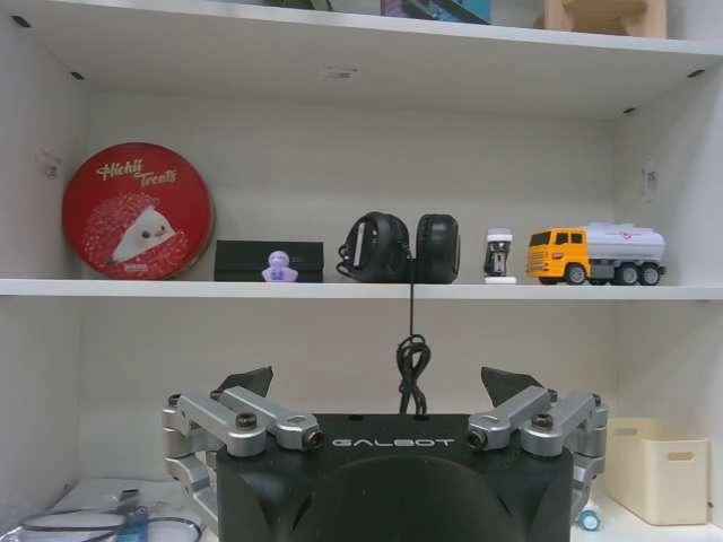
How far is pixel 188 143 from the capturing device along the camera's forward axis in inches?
29.84

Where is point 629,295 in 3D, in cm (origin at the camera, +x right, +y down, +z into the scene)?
(36.5, 2.9, 58.5)

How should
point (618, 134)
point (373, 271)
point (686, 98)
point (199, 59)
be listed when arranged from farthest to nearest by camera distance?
point (618, 134), point (686, 98), point (199, 59), point (373, 271)

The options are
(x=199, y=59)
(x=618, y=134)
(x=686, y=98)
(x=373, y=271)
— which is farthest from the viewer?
(x=618, y=134)

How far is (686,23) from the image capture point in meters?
0.69

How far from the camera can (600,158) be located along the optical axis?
2.800 feet

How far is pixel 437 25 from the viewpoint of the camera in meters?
0.57

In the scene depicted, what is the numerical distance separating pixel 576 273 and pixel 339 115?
47.7 centimetres

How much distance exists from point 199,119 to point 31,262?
0.35 metres

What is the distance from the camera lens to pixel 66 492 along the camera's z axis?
682 millimetres

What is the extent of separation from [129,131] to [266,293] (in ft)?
1.45

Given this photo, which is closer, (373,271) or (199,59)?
(373,271)

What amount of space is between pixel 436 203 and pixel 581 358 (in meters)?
0.40

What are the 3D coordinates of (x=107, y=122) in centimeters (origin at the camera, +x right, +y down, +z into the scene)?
(-42.1, -25.6, 74.3)

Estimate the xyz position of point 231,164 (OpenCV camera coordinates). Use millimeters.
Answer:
(-217, -189, 765)

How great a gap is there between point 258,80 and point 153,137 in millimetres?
211

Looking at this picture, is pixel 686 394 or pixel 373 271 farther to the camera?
pixel 686 394

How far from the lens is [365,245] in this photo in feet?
1.92

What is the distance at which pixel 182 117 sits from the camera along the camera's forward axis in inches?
29.85

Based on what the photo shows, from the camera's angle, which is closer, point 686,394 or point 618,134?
point 686,394

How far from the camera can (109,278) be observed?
2.178 feet

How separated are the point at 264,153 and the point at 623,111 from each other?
660 mm

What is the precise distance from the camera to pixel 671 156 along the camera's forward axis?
0.72 metres
